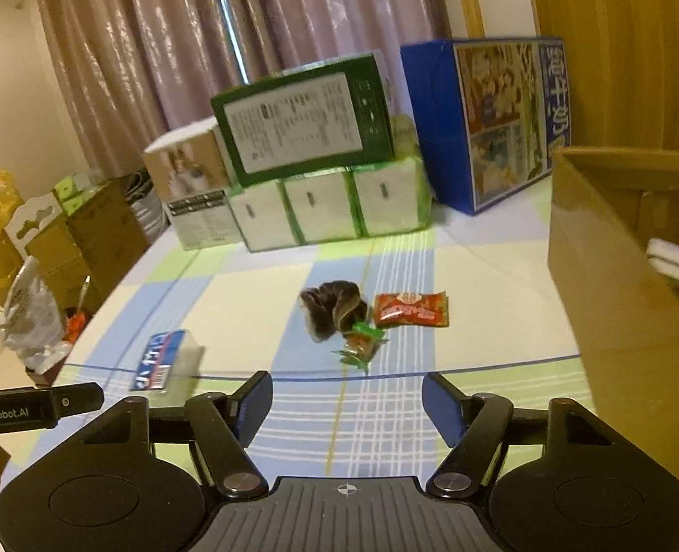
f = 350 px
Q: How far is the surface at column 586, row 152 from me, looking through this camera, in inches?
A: ~9.7in.
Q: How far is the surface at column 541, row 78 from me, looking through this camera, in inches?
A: ~15.9in.
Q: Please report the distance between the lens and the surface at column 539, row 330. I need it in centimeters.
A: ~27.5cm.
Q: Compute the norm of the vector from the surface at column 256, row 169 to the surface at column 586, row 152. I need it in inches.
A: ~14.5in.
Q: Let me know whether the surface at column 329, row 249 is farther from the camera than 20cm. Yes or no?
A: Yes.
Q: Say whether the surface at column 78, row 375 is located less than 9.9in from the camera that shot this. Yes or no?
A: No.
